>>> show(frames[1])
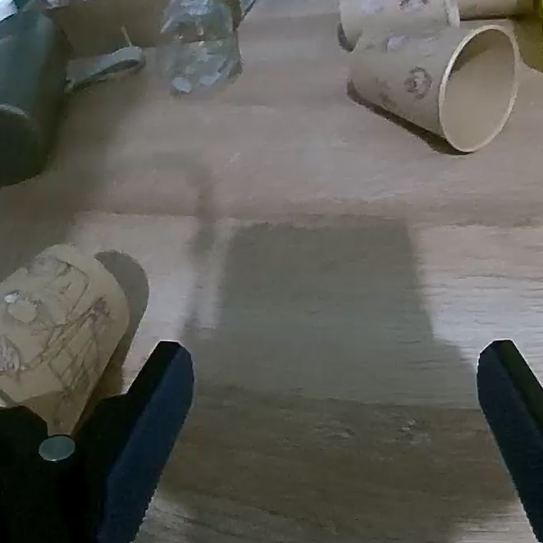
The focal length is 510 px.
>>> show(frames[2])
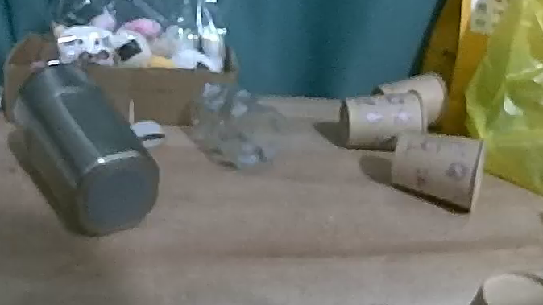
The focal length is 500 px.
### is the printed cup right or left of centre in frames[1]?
right

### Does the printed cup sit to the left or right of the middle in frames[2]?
right

